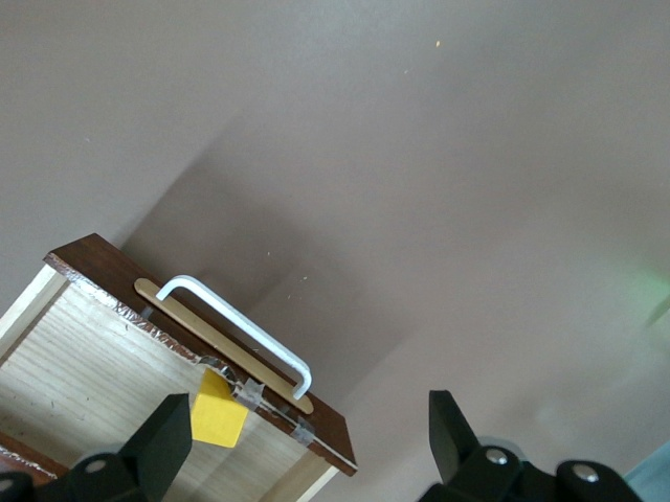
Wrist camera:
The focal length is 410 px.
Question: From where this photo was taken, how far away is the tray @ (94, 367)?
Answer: Close to 39.0 cm.

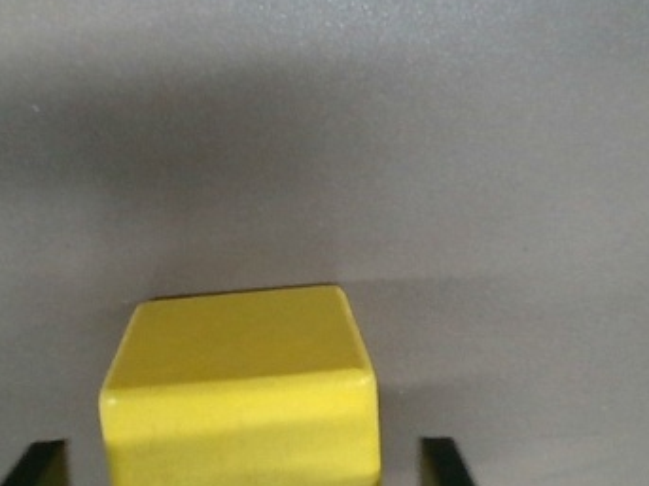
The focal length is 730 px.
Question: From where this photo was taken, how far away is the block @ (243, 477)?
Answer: Close to 13.1 cm.

